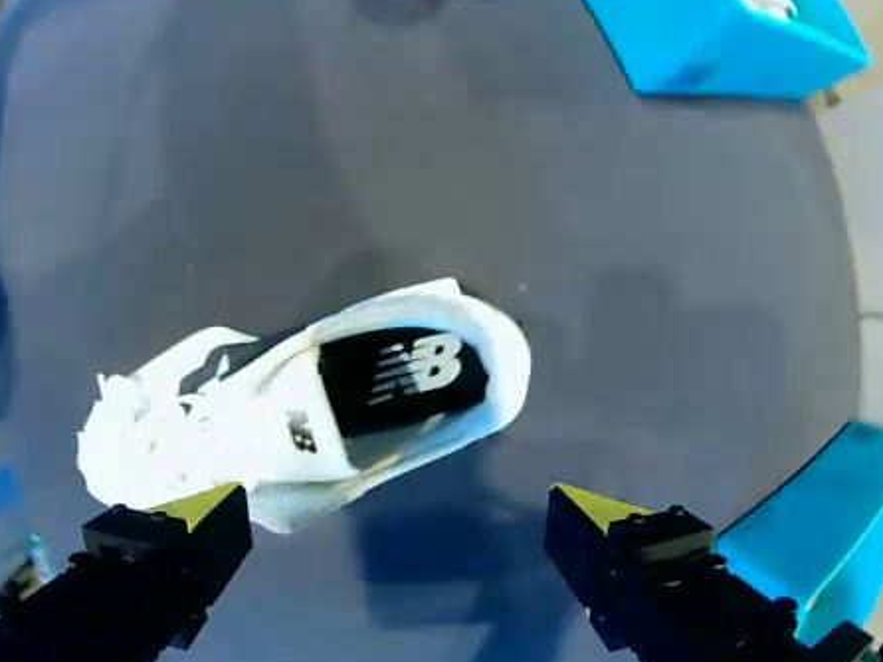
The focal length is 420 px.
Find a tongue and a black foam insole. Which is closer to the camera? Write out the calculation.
Tongue: pixel (303, 450), depth: about 16.7 cm
Black foam insole: pixel (396, 377), depth: about 22.7 cm
Depths: 16.7 < 22.7
Answer: tongue
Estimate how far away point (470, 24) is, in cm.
25.0
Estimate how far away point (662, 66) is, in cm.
21.2
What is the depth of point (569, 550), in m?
0.09
